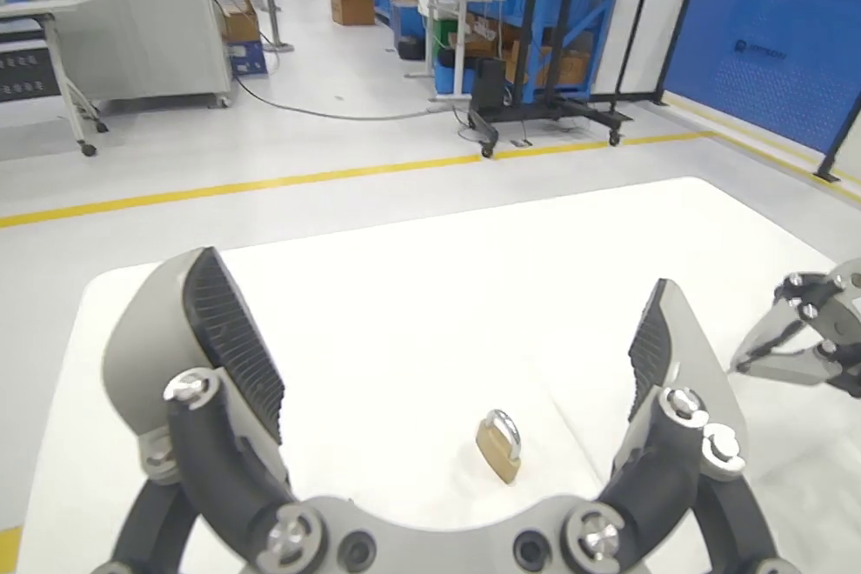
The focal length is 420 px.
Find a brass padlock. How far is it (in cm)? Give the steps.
Position in the image: (497, 435)
Endpoints: (485, 417), (518, 470)
Size in pixels = √((518 - 485)² + (470 - 417)²) = 62 px
Actual size ≈ 4.6 cm
Distance from the camera = focal length · actual size / size in pixels = 420 · 4.6 / 62 = 31.2 cm
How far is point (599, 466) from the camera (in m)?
0.345
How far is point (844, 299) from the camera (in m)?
0.253
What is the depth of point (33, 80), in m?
1.891
